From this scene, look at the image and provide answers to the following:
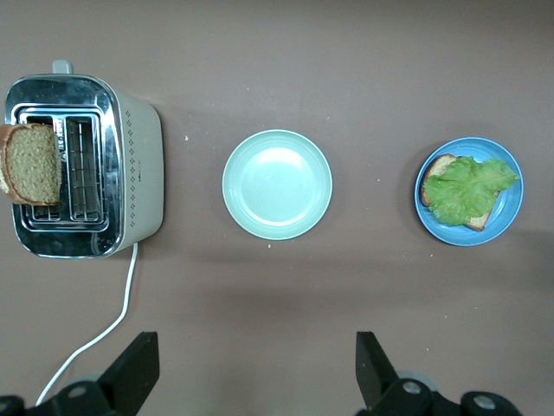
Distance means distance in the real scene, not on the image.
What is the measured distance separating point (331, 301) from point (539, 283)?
16.05 inches

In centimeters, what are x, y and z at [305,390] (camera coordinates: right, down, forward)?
(5.1, 36.4, 68.0)

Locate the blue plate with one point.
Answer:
(511, 209)

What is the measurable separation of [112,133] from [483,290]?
0.704m

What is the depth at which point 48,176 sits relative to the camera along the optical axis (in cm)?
45.3

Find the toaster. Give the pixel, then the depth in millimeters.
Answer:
(131, 165), 478 millimeters

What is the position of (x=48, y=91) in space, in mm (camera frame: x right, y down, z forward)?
(-303, -158, 436)

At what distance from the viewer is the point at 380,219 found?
25.05 inches

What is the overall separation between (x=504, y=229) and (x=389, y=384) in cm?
62.3

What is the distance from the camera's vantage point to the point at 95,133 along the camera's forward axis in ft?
1.452

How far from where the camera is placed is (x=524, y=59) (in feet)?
1.968

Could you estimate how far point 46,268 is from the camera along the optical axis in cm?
65.0

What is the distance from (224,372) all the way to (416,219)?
48.6 cm

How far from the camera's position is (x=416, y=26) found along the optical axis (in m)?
0.595

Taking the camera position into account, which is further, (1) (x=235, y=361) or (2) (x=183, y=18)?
(1) (x=235, y=361)

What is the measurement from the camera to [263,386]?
0.679m

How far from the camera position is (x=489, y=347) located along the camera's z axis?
2.180ft

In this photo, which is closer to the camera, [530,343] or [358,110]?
[358,110]
